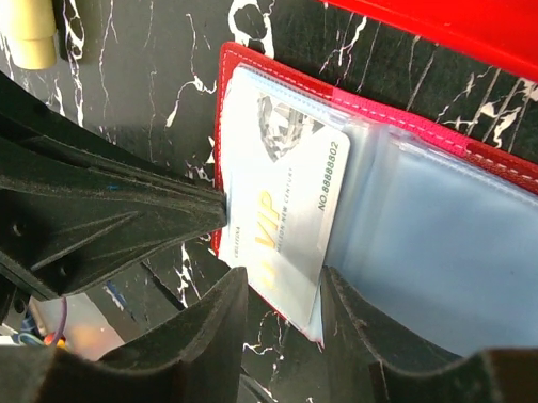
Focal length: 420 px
Suppose a camera move to centre the card holder at (465, 254) is too large. Which side of centre will the card holder at (465, 254) end up on, left or right?
Left.
Rotating the image by a full turn, which half holds the card holder at (465, 254), right or left?
Right.
